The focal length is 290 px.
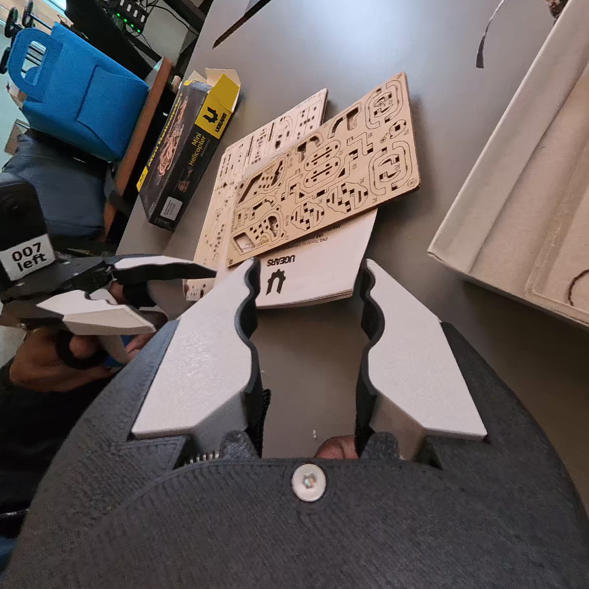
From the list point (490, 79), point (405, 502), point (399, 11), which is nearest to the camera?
point (405, 502)

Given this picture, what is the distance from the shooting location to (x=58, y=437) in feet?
1.043

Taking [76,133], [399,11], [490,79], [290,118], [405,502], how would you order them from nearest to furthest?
[405,502] < [490,79] < [399,11] < [290,118] < [76,133]

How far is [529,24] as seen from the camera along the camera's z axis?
0.130 m

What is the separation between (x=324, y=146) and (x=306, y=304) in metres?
0.117

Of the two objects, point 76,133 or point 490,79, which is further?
point 76,133

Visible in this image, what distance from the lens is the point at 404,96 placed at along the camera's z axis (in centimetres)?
16.4

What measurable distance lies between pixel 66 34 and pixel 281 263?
1219 millimetres

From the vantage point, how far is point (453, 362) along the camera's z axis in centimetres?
7.8

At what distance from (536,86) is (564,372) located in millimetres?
104

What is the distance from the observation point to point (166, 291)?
0.928 ft

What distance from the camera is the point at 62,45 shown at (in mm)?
880

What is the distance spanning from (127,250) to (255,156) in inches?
17.63

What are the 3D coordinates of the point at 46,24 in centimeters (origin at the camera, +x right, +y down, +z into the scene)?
(-386.3, -422.4, 459.4)

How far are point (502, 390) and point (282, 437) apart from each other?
0.143 meters

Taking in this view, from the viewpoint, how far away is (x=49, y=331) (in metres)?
0.250

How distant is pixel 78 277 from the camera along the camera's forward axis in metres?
0.257

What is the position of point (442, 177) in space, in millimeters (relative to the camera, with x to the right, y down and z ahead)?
(78, -62, 145)

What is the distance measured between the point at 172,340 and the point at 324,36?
1.051 feet

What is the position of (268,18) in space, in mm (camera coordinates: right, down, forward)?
(-34, -372, 378)

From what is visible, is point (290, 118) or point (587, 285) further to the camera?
point (290, 118)

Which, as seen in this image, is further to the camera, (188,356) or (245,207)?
(245,207)

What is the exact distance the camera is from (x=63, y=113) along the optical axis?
931 millimetres
